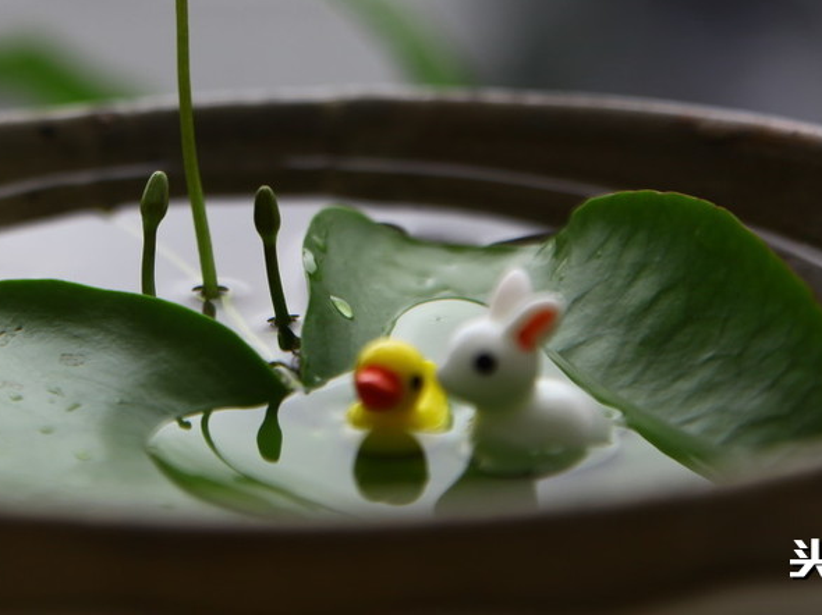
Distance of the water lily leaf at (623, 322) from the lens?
Approximately 28.7 centimeters.
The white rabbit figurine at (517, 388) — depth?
About 26.2 centimeters from the camera.
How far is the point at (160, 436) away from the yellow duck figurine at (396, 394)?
Estimated: 2.8 centimeters.
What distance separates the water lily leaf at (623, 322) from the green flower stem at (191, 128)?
About 6.6 centimeters.
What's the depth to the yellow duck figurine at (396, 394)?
Approximately 26.6 centimeters.
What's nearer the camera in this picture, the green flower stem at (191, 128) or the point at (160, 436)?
Going with the point at (160, 436).
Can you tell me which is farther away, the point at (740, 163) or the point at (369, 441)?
The farther one is the point at (740, 163).
